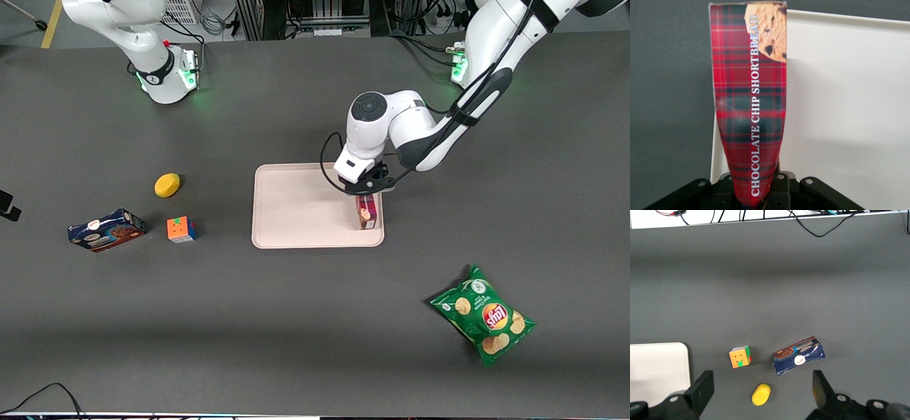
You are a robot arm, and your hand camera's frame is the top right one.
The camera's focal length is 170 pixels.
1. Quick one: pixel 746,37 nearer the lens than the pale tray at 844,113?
Yep.
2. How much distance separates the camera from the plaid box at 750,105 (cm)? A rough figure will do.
9 centimetres.
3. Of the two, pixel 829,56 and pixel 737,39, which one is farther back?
Pixel 829,56.
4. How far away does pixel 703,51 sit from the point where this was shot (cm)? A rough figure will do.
21 centimetres.
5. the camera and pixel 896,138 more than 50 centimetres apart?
Nope.
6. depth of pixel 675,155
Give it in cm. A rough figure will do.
22 centimetres.
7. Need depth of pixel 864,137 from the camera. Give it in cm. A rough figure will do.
21 centimetres.
